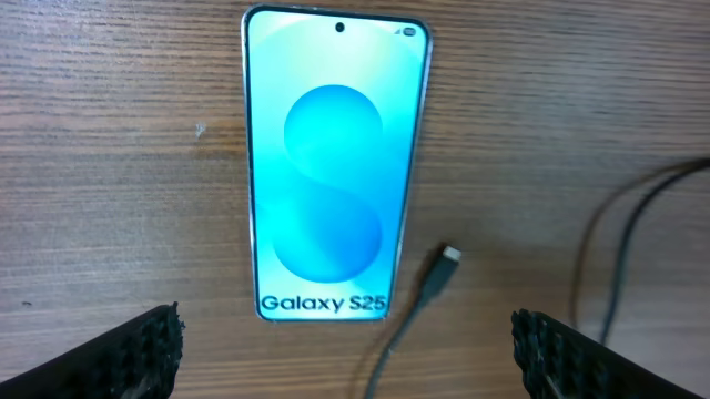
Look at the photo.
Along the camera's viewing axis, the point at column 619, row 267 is 0.215 metres out.
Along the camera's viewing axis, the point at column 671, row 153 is 0.186 metres out.
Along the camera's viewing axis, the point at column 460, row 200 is 0.181 metres out.
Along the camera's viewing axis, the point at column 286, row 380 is 0.217 metres out.
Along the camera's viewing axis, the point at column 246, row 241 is 0.175 metres out.
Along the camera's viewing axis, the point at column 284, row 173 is 0.154 metres out.
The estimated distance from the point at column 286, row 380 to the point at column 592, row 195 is 0.204 metres.
